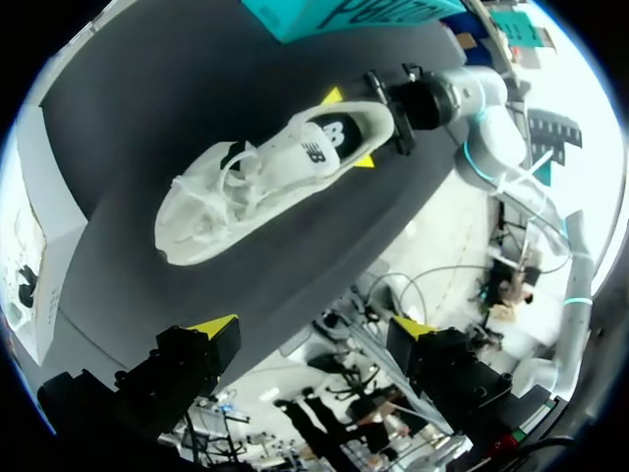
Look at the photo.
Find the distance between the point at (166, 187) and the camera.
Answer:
The camera is 0.202 m from the point at (166, 187).
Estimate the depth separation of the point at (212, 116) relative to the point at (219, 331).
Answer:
0.117 m.
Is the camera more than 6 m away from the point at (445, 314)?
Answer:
No.
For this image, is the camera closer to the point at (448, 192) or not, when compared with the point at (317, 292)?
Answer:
No.
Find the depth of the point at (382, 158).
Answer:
Looks like 0.322 m.
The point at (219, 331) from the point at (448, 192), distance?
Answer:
Close to 2.100 m.
